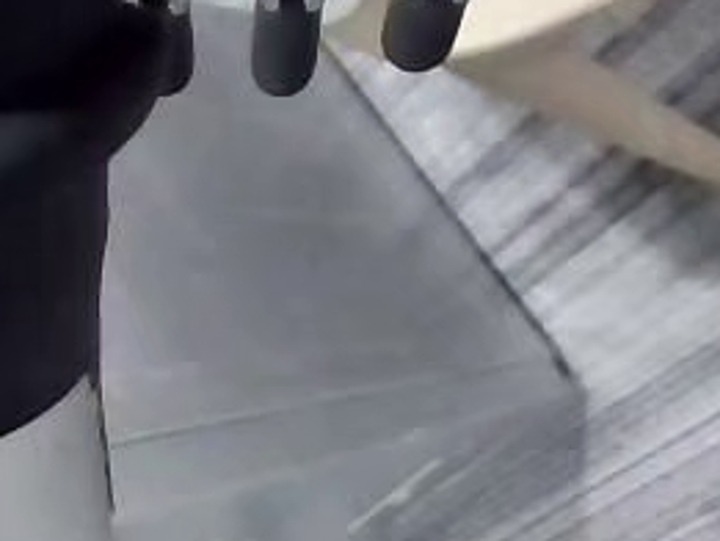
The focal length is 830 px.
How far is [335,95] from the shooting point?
759 millimetres

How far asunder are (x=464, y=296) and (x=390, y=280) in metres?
0.085

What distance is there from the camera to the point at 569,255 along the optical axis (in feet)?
2.176

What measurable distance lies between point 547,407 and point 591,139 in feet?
0.659

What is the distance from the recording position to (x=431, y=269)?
2.336 feet

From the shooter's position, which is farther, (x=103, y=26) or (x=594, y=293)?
(x=594, y=293)

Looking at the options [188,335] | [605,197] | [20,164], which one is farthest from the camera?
[605,197]

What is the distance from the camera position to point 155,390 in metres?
0.387

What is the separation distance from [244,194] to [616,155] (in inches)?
10.64

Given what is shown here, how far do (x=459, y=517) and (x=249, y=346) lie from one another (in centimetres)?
32.7

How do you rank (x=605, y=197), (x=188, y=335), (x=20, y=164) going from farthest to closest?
1. (x=605, y=197)
2. (x=188, y=335)
3. (x=20, y=164)

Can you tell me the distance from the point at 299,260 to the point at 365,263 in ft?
0.276

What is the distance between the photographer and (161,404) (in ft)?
1.261

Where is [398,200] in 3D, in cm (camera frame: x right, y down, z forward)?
(3.1, -6.1, 72.9)

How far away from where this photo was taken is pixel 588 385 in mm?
659

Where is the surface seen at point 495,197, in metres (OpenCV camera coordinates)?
(0.103, -0.059, 0.690)

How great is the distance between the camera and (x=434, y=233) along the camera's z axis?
2.337 ft

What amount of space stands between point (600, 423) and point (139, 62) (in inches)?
25.17

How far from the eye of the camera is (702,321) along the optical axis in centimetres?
62.2

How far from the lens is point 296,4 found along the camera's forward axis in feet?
0.515

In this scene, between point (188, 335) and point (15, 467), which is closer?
point (15, 467)

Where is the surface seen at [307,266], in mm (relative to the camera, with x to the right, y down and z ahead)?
(-37, -4, 574)
